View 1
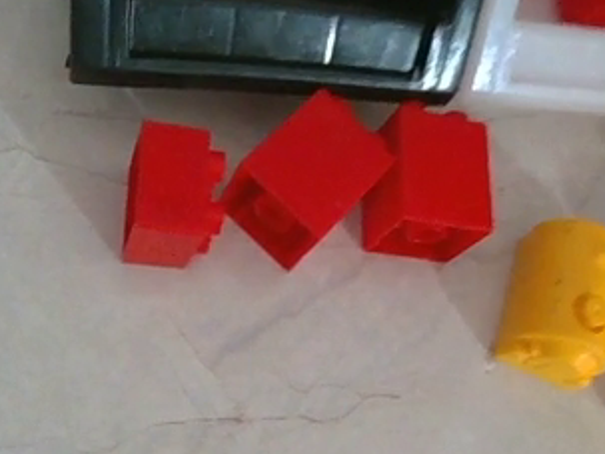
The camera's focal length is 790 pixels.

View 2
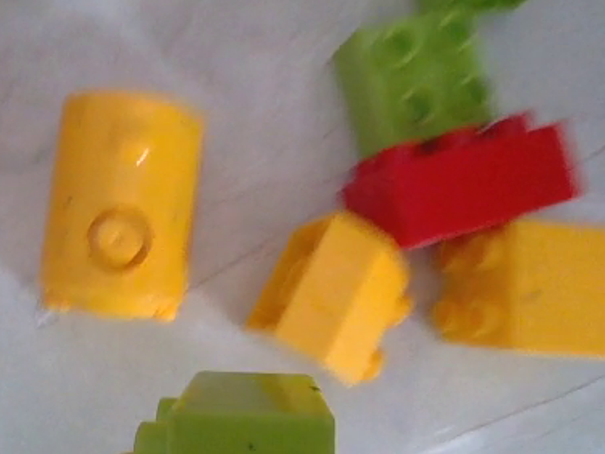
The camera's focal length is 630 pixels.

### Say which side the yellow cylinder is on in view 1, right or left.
Right

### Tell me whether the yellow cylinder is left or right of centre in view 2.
Left

